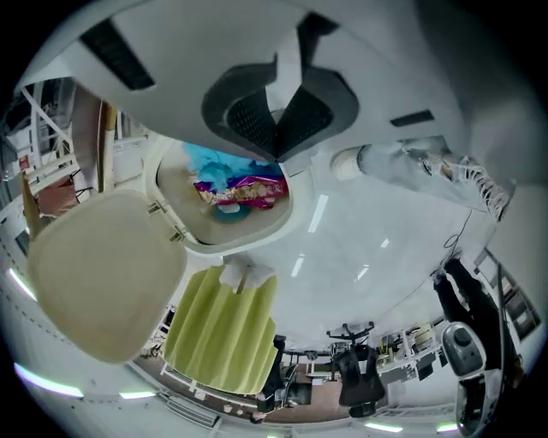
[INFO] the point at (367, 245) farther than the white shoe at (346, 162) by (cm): 25.2
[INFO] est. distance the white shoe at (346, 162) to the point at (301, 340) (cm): 305.2
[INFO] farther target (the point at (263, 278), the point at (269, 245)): point at (263, 278)
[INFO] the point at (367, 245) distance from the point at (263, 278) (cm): 74.8
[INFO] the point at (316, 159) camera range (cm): 48.1
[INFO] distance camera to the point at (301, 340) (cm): 203.5
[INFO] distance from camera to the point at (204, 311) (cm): 54.9
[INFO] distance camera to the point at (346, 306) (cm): 105.1
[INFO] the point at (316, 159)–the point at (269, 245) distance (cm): 51.7
